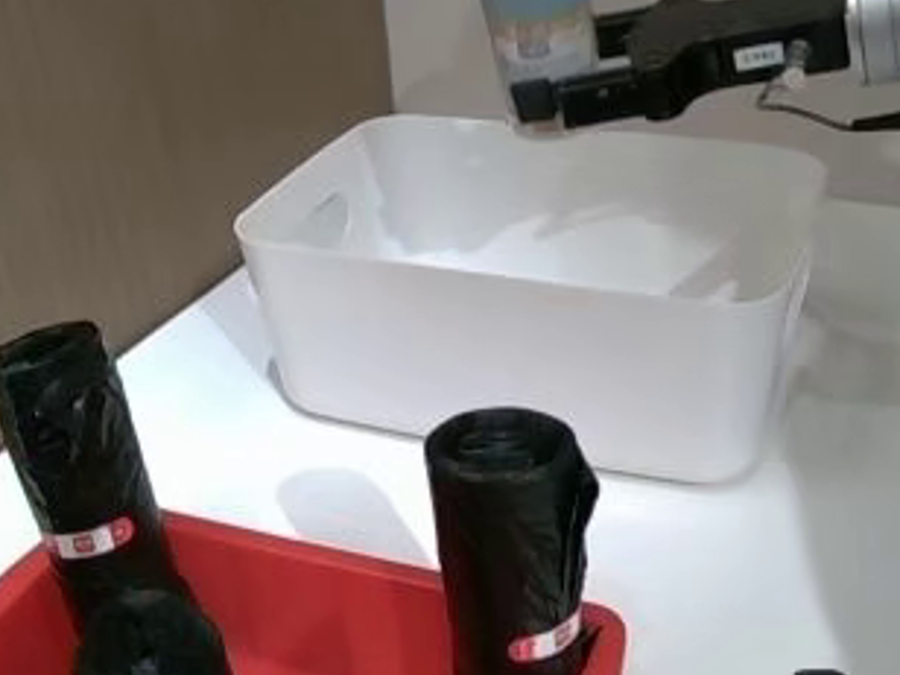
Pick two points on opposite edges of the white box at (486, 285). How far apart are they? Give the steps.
Real span ≈ 28.2 cm
Opposite edges: (243, 255), (797, 324)
Span in the image = √((797 - 243)² + (324 - 255)²) = 558 px
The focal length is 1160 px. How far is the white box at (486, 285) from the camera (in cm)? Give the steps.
Distance = focal length × real span / span in the image = 1160 × 28.2 / 558 = 58.6 cm
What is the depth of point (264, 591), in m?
0.473
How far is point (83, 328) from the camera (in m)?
0.431
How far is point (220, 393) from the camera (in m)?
0.687
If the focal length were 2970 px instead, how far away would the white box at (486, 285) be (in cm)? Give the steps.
Distance = focal length × real span / span in the image = 2970 × 28.2 / 558 = 150.1 cm
